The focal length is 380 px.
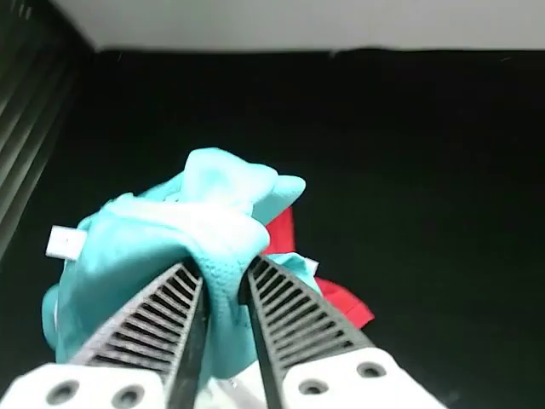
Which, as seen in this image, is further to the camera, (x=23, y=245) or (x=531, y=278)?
(x=23, y=245)

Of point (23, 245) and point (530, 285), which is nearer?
point (530, 285)

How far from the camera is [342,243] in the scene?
379 millimetres

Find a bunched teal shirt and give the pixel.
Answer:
[171,231]

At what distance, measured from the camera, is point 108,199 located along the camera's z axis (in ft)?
1.549

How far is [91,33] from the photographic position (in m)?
0.561

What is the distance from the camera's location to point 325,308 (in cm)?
9.6

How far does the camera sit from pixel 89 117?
1.765 feet

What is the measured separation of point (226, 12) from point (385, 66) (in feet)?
0.673

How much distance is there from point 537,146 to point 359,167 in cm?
16.7

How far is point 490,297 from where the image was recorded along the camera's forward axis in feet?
1.081

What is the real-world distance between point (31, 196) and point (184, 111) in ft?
0.758

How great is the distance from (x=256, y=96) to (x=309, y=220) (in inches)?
7.18

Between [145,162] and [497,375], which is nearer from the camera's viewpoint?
[497,375]

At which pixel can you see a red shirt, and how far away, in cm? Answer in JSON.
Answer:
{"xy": [345, 300], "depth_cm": 35.6}

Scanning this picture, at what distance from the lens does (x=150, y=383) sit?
7.0cm

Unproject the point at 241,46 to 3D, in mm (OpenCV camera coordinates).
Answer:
(-42, -212, 520)

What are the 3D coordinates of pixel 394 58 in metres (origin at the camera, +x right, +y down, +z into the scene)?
(0.144, -0.171, 0.453)

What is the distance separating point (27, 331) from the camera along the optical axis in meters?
0.427
